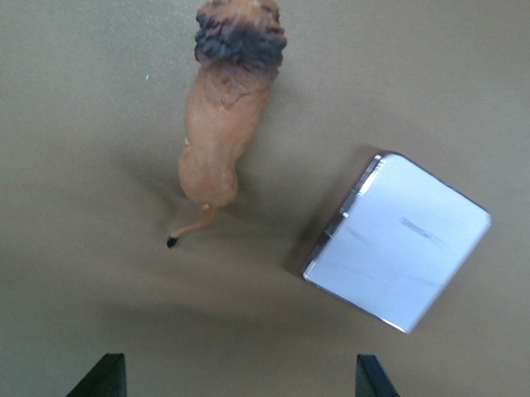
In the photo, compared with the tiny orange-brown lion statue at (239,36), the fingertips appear lower.
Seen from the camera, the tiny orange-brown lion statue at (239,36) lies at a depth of 12.6 centimetres.
